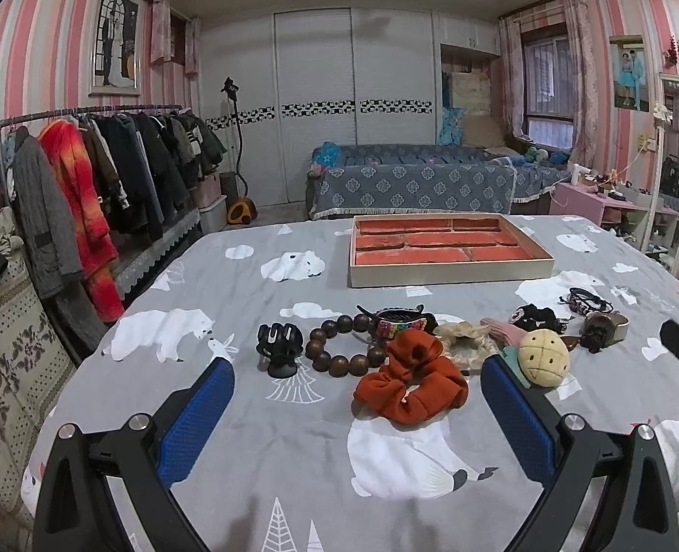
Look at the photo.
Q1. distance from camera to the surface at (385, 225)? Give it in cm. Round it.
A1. 63

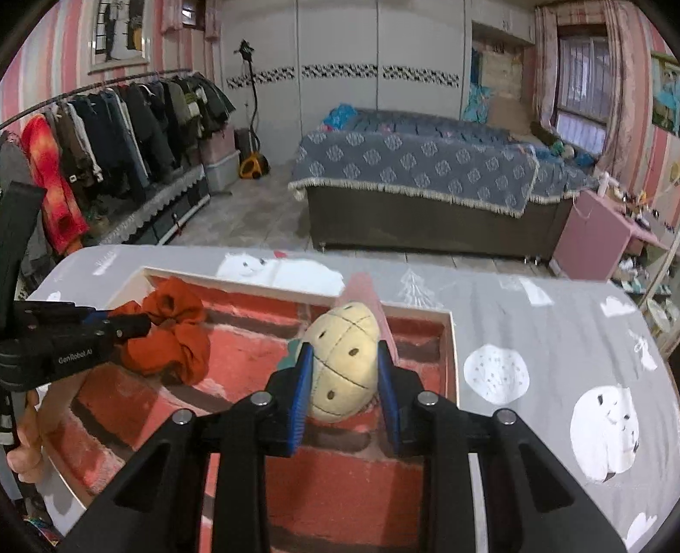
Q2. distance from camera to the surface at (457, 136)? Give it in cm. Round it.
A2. 208

